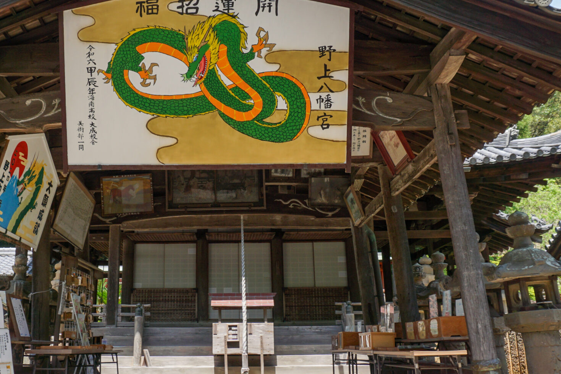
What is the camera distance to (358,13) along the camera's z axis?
7874mm

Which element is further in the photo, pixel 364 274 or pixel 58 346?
pixel 364 274

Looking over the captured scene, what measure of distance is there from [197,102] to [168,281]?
11408mm

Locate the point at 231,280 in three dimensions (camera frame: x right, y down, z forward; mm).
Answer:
(-1440, 2713, 17612)

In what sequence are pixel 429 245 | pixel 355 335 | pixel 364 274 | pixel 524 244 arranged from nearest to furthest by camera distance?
1. pixel 524 244
2. pixel 355 335
3. pixel 364 274
4. pixel 429 245

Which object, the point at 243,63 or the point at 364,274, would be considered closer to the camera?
the point at 243,63

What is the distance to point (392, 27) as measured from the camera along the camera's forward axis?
783cm

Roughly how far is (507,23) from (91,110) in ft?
15.5

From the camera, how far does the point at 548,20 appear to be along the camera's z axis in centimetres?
618

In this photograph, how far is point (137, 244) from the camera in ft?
57.9

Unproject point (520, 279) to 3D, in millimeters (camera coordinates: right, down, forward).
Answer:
(2406, 923, 6462)

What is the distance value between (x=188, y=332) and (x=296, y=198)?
4.25 meters

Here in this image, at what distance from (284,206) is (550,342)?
32.4 ft

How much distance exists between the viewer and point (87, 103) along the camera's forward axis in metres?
6.91

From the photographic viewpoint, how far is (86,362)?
8.01 metres

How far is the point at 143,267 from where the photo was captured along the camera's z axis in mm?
17523

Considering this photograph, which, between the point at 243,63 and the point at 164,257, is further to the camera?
the point at 164,257

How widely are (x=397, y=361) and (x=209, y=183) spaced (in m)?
6.65

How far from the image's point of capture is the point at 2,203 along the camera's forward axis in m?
6.96

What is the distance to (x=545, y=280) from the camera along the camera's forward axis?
6.39m

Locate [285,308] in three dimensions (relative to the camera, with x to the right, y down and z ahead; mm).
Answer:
(111, 3391, 17231)

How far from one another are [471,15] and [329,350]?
9.26 metres

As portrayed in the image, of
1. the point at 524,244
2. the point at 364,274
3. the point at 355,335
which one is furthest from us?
the point at 364,274
